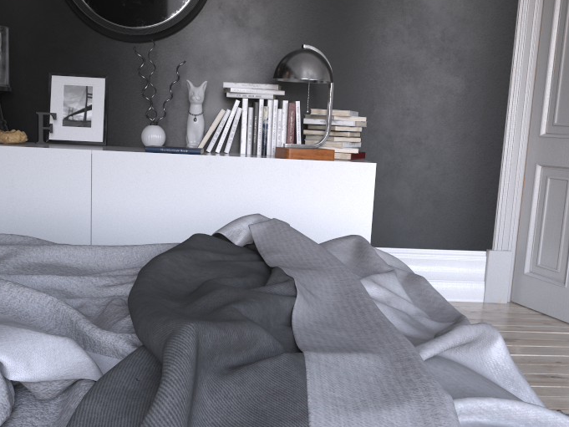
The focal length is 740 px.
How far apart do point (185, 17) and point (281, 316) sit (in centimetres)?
326

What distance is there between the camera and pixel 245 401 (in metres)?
0.95

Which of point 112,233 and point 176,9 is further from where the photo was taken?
point 176,9

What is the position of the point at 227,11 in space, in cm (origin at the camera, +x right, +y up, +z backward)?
(-33, 118, -439)

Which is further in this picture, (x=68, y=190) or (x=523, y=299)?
(x=523, y=299)

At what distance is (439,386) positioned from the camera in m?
1.05

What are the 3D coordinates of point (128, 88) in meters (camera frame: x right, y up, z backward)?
(-0.92, 0.73, -4.39)

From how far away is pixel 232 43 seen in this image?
442 cm

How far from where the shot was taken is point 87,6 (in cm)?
428

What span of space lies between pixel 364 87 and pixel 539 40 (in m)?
1.11

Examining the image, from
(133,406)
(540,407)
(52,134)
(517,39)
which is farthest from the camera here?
(517,39)

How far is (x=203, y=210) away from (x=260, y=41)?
118cm

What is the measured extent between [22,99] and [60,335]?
3.47m

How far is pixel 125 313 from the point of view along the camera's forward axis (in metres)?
1.43

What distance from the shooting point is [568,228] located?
14.2 feet

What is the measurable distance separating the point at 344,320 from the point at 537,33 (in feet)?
11.9

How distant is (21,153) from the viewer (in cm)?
374

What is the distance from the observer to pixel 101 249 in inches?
77.7

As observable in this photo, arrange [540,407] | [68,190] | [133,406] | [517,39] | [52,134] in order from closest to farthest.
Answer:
[133,406], [540,407], [68,190], [52,134], [517,39]

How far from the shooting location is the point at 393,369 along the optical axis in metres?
1.15

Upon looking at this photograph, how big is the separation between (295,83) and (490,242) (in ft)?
5.23

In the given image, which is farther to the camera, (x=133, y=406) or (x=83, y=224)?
(x=83, y=224)

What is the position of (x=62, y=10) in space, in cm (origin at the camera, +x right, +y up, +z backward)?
(-127, 116, -430)
